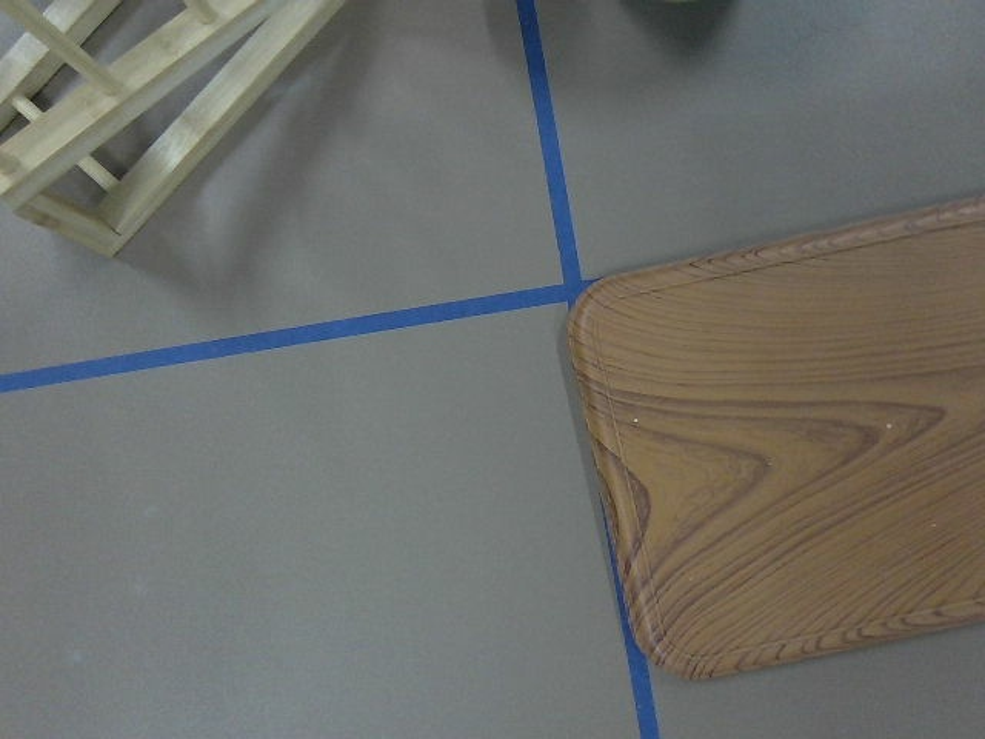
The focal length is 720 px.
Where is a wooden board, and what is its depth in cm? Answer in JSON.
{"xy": [785, 393], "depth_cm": 37.2}
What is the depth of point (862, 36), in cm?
39.4
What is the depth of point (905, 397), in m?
0.370
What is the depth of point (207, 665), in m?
0.386
